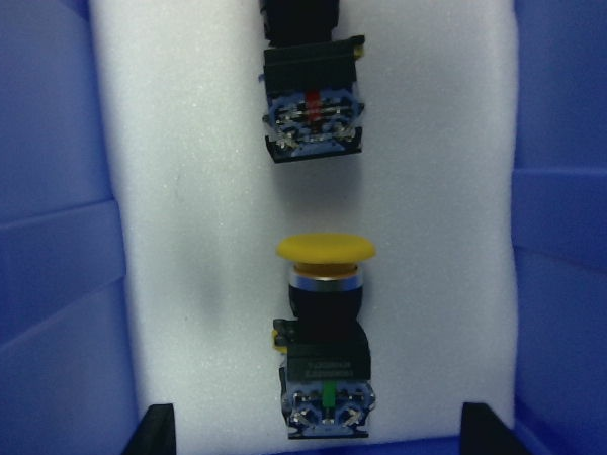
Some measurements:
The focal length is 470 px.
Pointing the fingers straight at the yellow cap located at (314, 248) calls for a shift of 0.1 cm left and 5.3 cm up.
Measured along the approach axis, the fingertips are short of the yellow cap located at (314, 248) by 2.9 cm.
